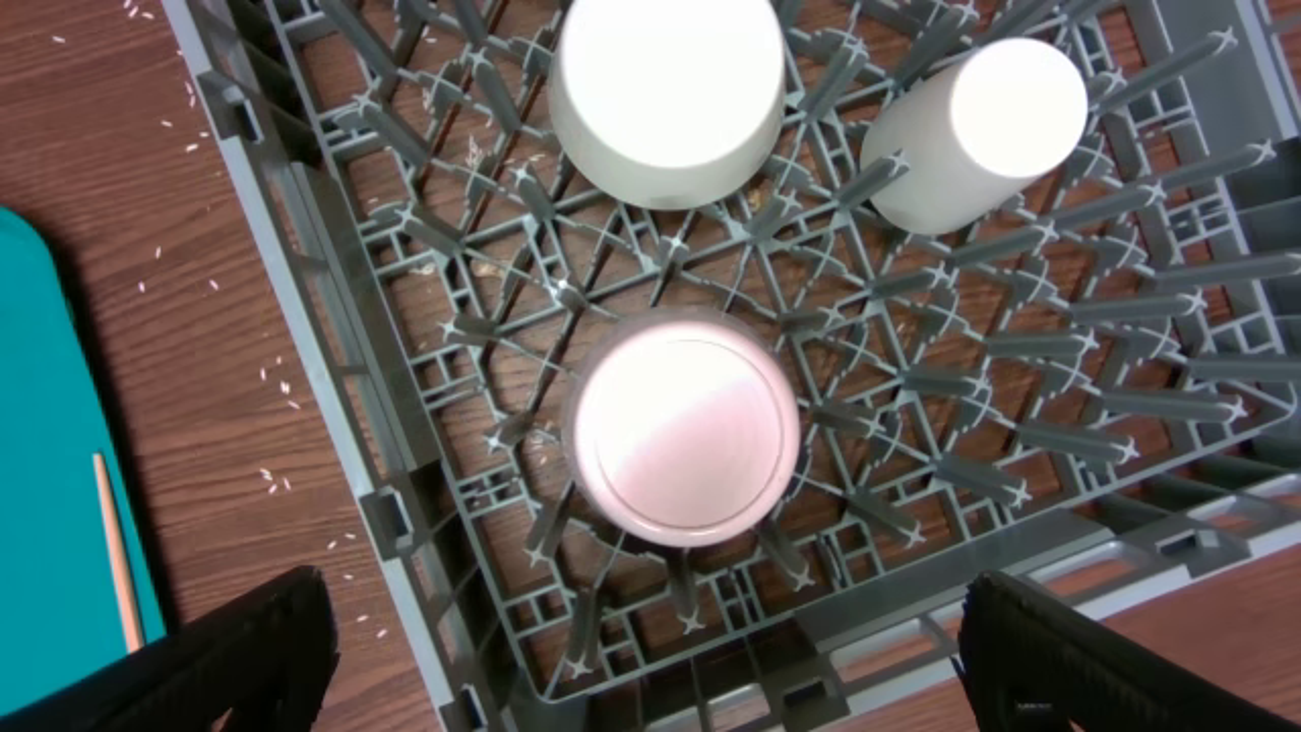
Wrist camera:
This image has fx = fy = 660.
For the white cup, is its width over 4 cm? yes
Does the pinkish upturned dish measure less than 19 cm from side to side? yes
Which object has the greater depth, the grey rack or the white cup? The grey rack, I'd say.
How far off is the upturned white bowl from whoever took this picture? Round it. The upturned white bowl sits about 28 cm away.
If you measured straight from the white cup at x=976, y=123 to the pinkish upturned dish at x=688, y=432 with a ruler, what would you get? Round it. 17 cm
